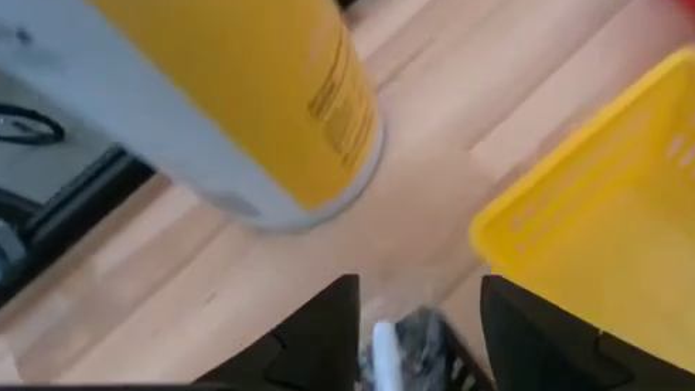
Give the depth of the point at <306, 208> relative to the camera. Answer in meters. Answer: 0.229 meters.
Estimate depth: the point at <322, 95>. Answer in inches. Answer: 7.1 inches.
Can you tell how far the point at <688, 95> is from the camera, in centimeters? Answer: 17.1 centimeters.
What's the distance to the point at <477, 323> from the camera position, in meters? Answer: 0.203 meters.
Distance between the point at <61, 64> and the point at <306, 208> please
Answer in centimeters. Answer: 12.2 centimeters.
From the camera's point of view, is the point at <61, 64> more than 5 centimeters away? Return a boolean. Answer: True
